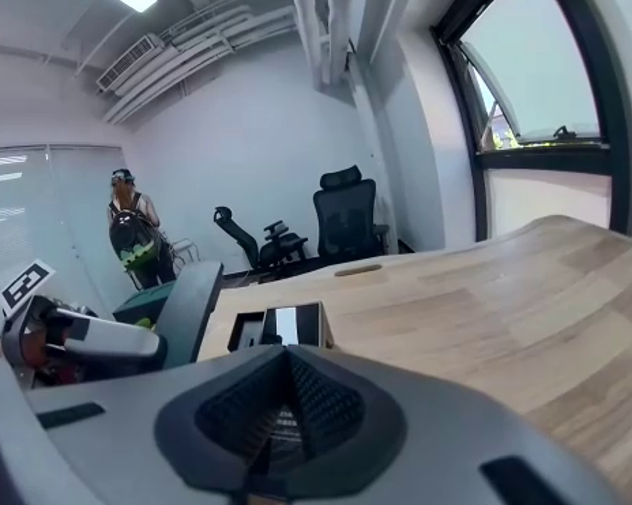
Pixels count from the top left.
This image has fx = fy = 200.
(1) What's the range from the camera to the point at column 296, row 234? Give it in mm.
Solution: 2237
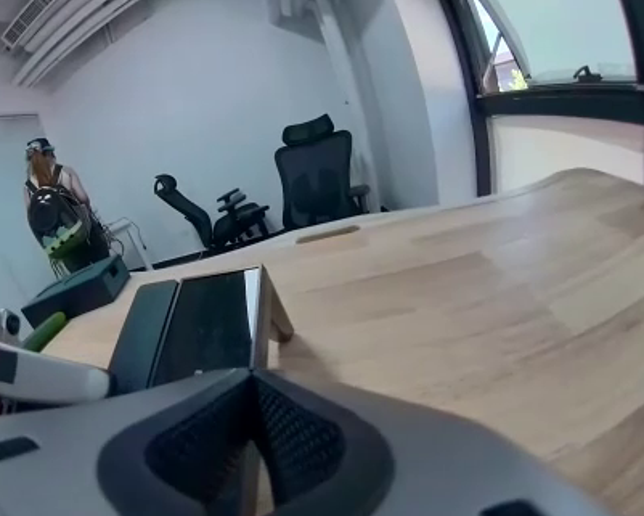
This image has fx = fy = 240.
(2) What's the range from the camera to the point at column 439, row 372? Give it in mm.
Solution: 170
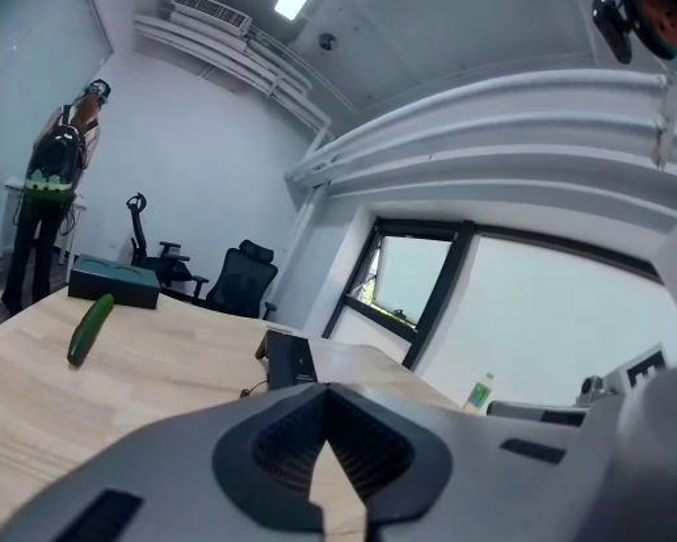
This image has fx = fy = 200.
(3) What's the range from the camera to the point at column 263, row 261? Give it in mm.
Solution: 1780
